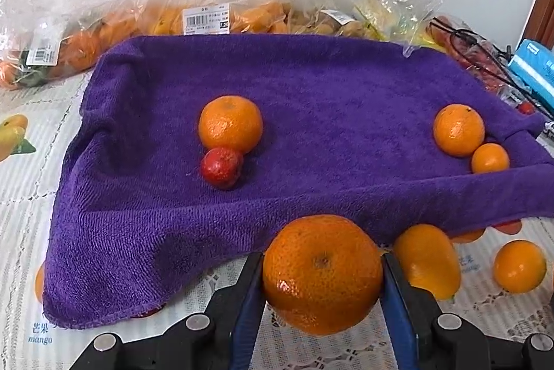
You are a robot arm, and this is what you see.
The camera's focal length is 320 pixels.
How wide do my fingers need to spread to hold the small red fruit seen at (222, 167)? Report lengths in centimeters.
I'd put it at 2.3 cm.
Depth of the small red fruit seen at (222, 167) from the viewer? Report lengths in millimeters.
Close to 168 mm.
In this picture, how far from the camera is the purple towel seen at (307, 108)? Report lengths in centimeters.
Somewhere near 25.7 cm.
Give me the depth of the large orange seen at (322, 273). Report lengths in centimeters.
About 9.7 cm from the camera.
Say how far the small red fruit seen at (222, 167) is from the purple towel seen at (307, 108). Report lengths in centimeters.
~11.1 cm
